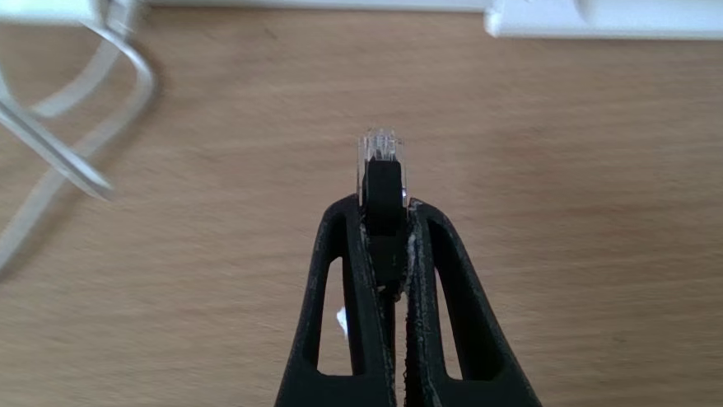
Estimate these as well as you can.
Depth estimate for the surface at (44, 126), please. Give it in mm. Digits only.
181
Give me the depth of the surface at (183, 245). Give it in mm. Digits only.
165
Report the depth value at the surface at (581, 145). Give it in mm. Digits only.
172
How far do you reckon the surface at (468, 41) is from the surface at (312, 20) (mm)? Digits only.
55
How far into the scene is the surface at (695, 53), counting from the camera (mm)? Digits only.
184
